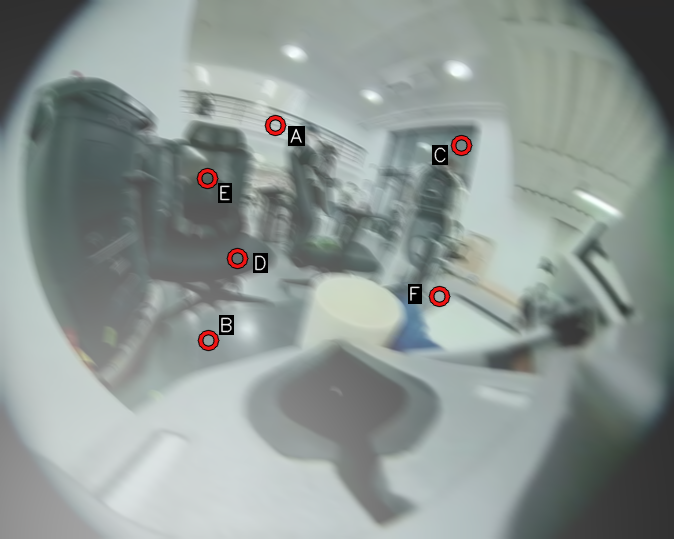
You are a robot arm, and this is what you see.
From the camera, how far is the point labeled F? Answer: 46.6 cm
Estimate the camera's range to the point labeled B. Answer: 14.1 cm
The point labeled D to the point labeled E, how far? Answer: 60.2 cm
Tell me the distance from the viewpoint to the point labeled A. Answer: 382.6 cm
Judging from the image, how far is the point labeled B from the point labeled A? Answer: 611.1 cm
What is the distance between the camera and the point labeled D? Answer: 56.2 cm
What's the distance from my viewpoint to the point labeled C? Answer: 340.4 cm
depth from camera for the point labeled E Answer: 69.4 cm
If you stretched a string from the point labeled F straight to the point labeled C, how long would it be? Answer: 593.7 cm
